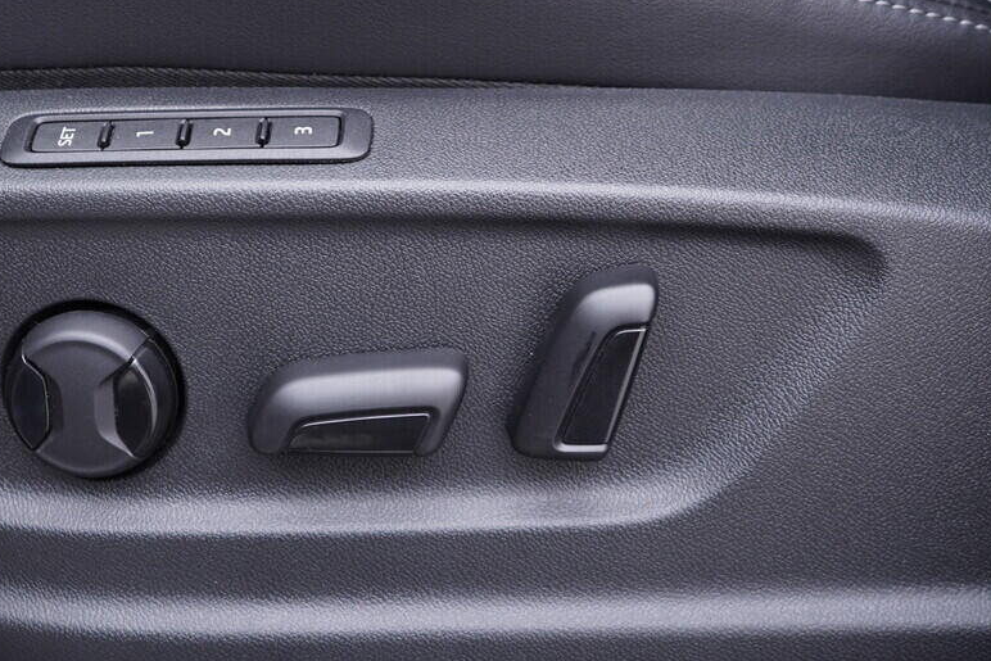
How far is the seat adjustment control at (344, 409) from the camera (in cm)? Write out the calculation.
Opposite edges: (254, 402), (461, 402)
Real size ≈ 5.3 cm
Apparent size = 461 - 254 = 207 px
Focal length ≈ 1310 px
Distance = focal length × real size / apparent size = 1310 × 5.3 / 207 = 33.5 cm
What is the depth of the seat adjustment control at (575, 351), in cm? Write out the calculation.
Opposite edges: (618, 267), (553, 459)
Real size ≈ 5.1 cm
Apparent size = √((618 - 553)² + (459 - 267)²) = 203 px
Distance = focal length × real size / apparent size = 1310 × 5.1 / 203 = 32.9 cm
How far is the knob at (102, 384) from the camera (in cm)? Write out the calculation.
Opposite edges: (2, 391), (180, 391)
Real size ≈ 4.7 cm
Apparent size = 180 - 2 = 178 px
Distance = focal length × real size / apparent size = 1310 × 4.7 / 178 = 34.6 cm
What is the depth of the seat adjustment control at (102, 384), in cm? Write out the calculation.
Opposite edges: (2, 391), (180, 391)
Real size ≈ 4.7 cm
Apparent size = 180 - 2 = 178 px
Distance = focal length × real size / apparent size = 1310 × 4.7 / 178 = 34.6 cm
